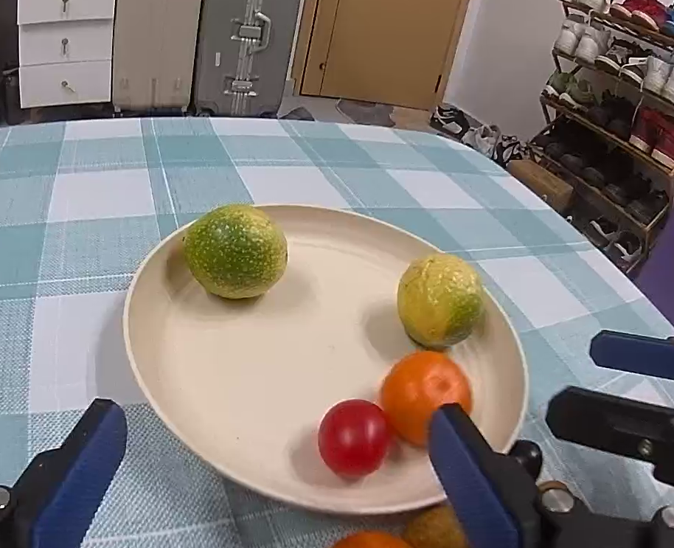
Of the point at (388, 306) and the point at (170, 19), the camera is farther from the point at (170, 19).
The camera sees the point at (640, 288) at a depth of 1.634 m.
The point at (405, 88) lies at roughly 2.800 m from the camera.
